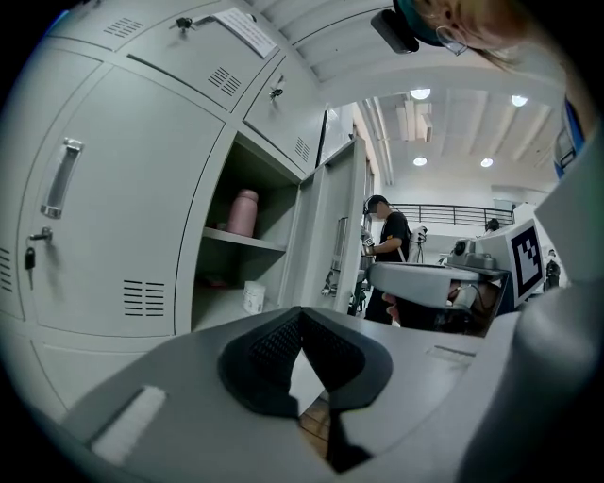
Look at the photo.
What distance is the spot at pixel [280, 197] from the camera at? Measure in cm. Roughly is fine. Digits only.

55

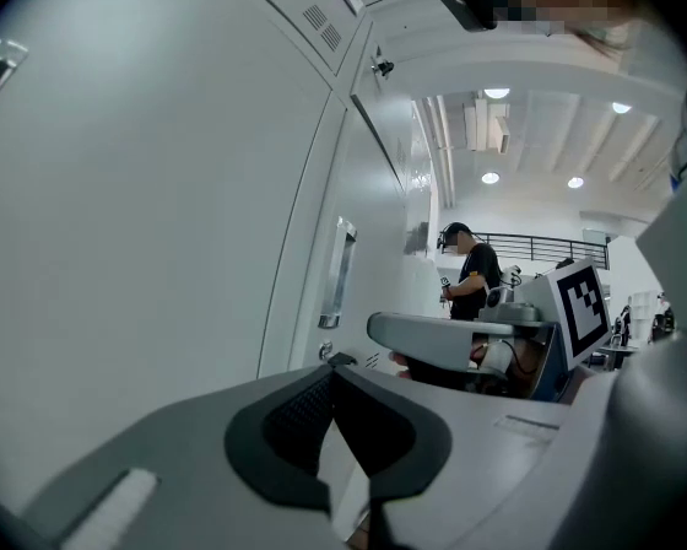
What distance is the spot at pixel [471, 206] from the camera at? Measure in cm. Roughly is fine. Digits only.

556

